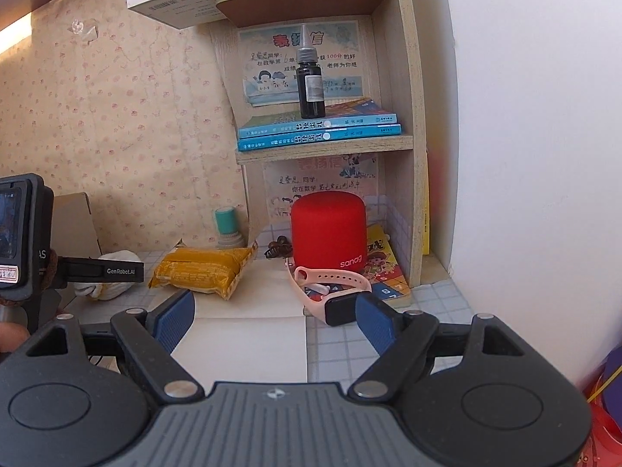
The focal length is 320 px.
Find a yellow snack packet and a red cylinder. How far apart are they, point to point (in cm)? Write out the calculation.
Yellow snack packet: at (207, 271), depth ≈ 32.4 cm
Red cylinder: at (328, 222), depth ≈ 29.8 cm
Difference across the image ≈ 12.9 cm
Depth difference = 32.4 − 29.8 = 2.6 cm
Straight-line distance = √(difference across the image² + depth difference²) = √(12.9² + 2.6²) = 13.2 cm
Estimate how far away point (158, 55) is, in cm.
37.1
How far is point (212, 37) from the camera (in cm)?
34.5
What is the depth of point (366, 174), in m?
0.391
